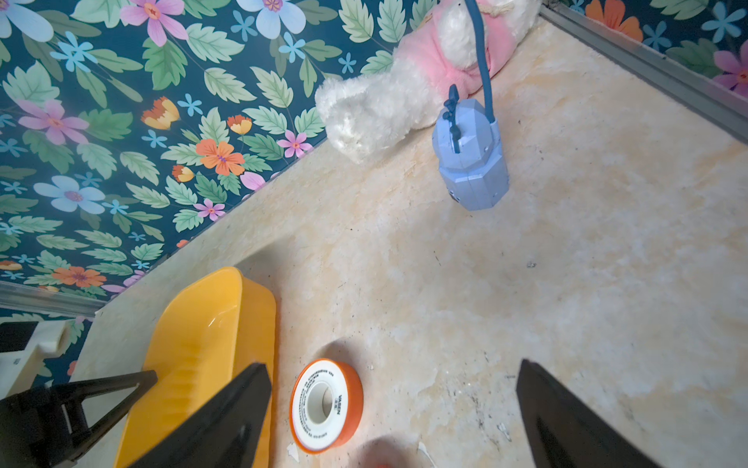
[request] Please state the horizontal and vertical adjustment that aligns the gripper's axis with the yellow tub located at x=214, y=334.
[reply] It's 25.4cm left and 21.4cm down.
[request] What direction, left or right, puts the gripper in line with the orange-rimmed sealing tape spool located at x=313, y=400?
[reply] Hmm, left.
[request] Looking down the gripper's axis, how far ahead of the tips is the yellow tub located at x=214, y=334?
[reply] Around 21.6cm forward.
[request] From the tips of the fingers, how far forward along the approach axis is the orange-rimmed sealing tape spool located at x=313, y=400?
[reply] About 9.8cm.
